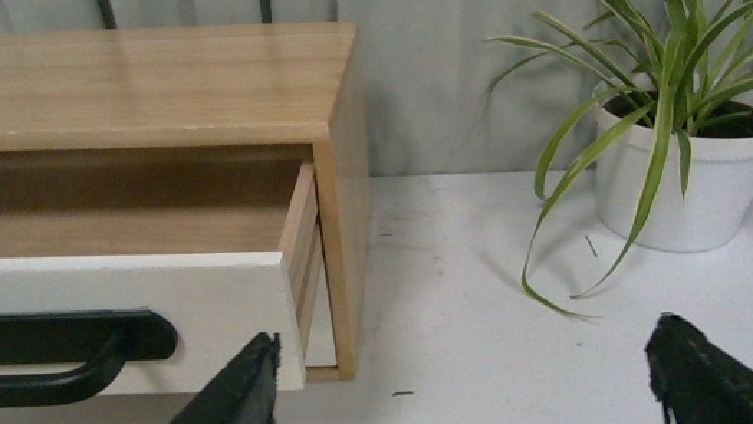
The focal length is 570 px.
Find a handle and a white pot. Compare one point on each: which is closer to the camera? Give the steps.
Handle: at (131, 334), depth ≈ 24.7 cm
White pot: at (700, 222), depth ≈ 53.9 cm
Comparison: 24.7 < 53.9
Answer: handle
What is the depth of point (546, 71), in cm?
63.5
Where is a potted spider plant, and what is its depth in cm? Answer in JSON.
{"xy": [668, 197], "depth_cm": 52.5}
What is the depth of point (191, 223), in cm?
38.7
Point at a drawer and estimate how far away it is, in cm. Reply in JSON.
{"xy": [199, 236], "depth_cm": 37.3}
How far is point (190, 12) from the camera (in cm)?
58.5
